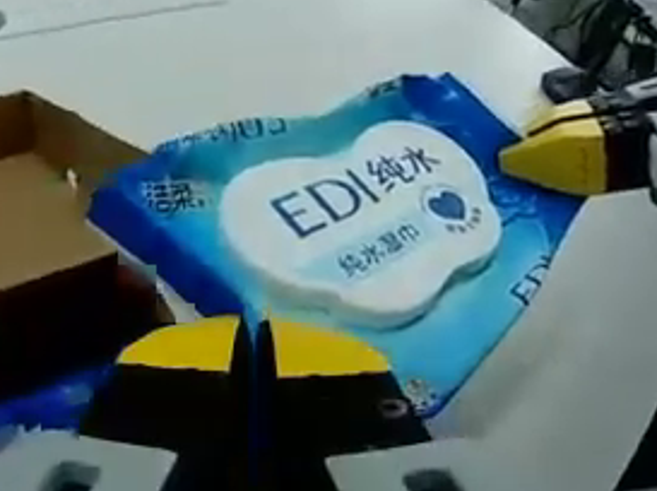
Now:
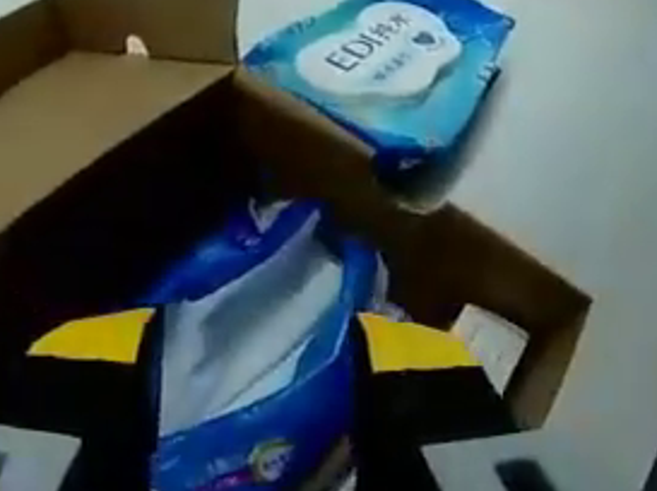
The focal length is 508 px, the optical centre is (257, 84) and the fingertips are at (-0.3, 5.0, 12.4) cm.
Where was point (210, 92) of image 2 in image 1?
[96, 263]
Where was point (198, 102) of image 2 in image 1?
[86, 270]
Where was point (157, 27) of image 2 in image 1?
[85, 174]
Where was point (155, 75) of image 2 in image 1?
[70, 221]
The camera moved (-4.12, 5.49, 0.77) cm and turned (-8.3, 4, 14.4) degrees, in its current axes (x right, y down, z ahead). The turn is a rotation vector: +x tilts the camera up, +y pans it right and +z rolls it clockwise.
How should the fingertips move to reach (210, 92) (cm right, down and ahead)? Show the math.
In image 1: (96, 263)
Lens distortion: too large to triangulate
Depth by eye ≈ 18.2 cm
Right of the camera = (x - centre x) × depth / focal length = (210 - 257) × 18.2 / 508 = -1.7 cm
Down from the camera = (y - centre y) × depth / focal length = (92 - 84) × 18.2 / 508 = 0.3 cm
From the fingertips = (right, down, depth) - fingertips = (-1.7, 0.3, 18.2) - (-0.3, 5.0, 12.4) = (-1.4, -4.7, 5.8) cm
Between the fingers? no
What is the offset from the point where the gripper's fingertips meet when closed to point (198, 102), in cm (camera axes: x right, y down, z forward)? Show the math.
In image 1: (86, 270)
Lens distortion: too large to triangulate
Depth by eye ≈ 18.0 cm
Right of the camera = (x - centre x) × depth / focal length = (198 - 257) × 18.0 / 508 = -2.1 cm
Down from the camera = (y - centre y) × depth / focal length = (102 - 84) × 18.0 / 508 = 0.6 cm
From the fingertips = (right, down, depth) - fingertips = (-2.1, 0.6, 18.0) - (-0.3, 5.0, 12.4) = (-1.8, -4.4, 5.6) cm
Between the fingers? no
